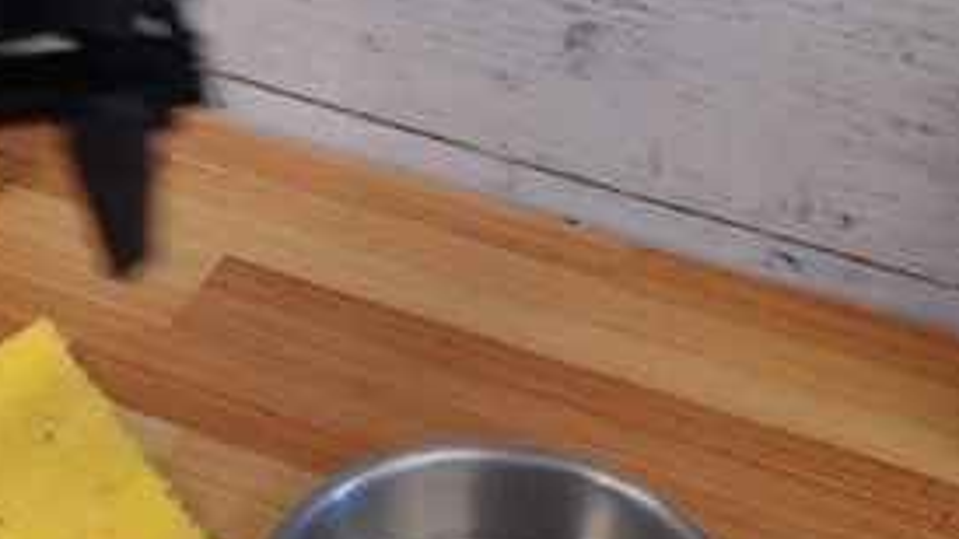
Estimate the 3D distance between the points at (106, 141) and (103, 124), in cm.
0.5
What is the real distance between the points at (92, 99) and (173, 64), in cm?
1.7
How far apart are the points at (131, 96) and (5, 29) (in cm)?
2.5
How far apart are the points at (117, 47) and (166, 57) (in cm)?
1.1
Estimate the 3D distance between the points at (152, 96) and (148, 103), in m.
0.002
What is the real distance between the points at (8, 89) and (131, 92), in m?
0.026
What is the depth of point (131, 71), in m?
0.387
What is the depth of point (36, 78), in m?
0.395
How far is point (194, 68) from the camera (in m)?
0.391
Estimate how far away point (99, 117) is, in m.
0.388
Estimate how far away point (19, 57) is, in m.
0.399
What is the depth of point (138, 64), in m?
0.387
